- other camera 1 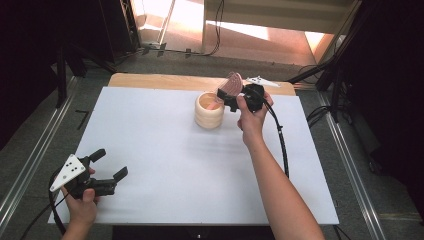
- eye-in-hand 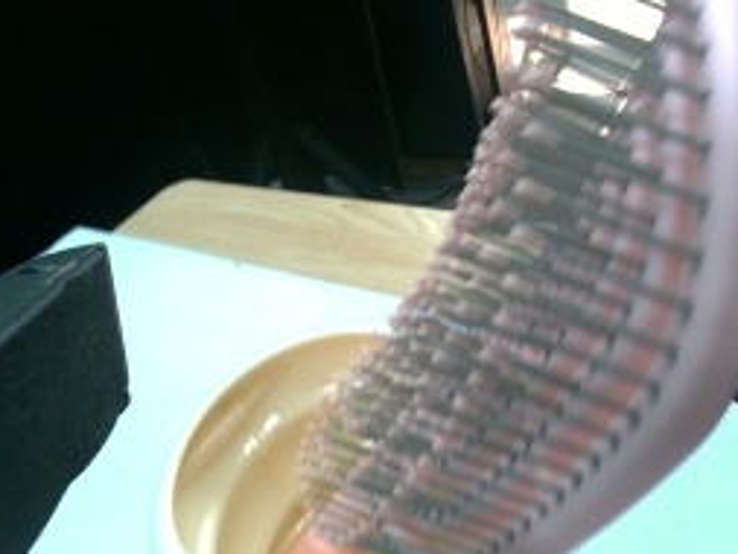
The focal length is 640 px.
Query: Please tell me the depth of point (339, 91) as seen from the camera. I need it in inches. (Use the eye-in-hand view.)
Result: 50.2in
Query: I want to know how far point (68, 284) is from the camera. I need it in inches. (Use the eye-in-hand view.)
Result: 3.1in
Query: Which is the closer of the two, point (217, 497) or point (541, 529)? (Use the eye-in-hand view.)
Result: point (541, 529)
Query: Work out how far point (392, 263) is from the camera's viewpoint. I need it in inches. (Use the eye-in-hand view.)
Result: 14.9in
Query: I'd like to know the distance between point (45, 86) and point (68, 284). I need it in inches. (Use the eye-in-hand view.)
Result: 45.8in
